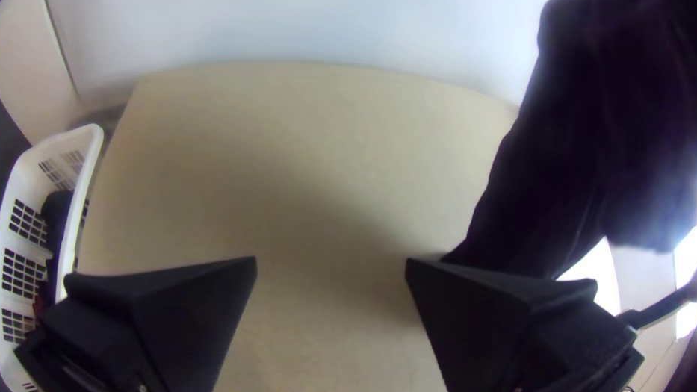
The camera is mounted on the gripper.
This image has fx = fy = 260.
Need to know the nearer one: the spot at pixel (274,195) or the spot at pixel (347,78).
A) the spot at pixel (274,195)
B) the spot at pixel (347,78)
A)
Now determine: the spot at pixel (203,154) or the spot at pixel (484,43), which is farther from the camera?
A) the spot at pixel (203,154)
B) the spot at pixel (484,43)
B)
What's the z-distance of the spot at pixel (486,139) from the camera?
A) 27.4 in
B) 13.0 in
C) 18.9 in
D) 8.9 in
C)
